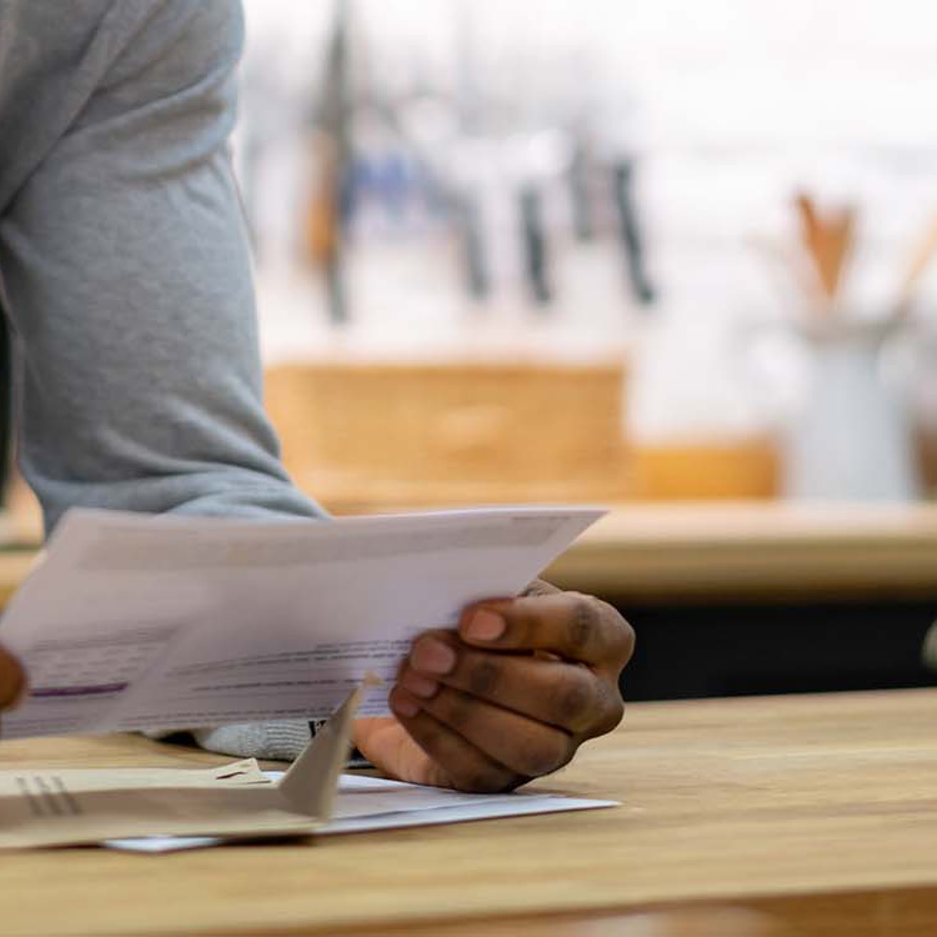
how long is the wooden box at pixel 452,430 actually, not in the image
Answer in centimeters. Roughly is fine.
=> 33 cm
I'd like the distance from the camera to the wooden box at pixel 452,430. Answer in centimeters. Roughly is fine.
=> 387 cm
